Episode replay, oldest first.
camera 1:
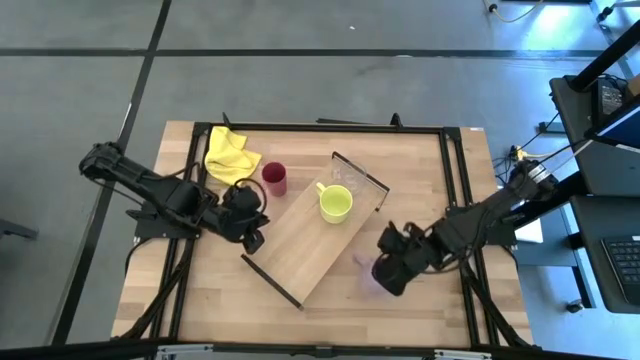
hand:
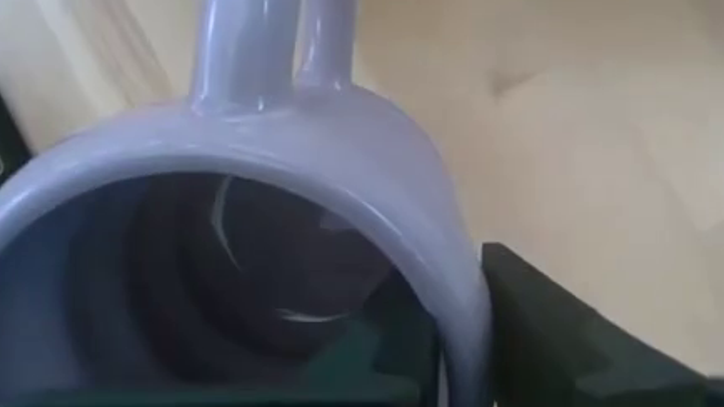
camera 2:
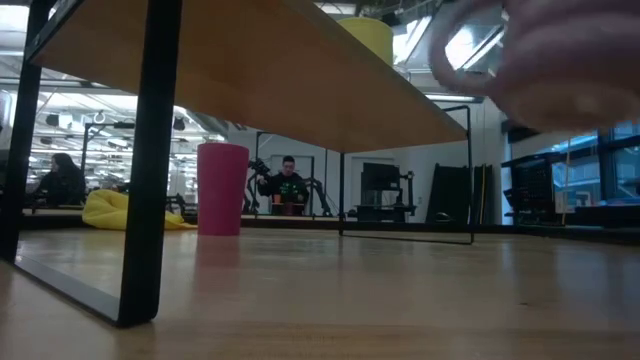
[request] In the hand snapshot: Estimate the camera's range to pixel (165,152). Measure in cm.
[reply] 7.7 centimeters.
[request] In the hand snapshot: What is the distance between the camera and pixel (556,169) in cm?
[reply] 24.6 centimeters.
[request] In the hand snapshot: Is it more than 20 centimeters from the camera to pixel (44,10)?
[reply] Yes.
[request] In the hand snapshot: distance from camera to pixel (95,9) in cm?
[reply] 30.9 centimeters.
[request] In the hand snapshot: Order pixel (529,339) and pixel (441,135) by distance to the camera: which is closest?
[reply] Pixel (529,339).
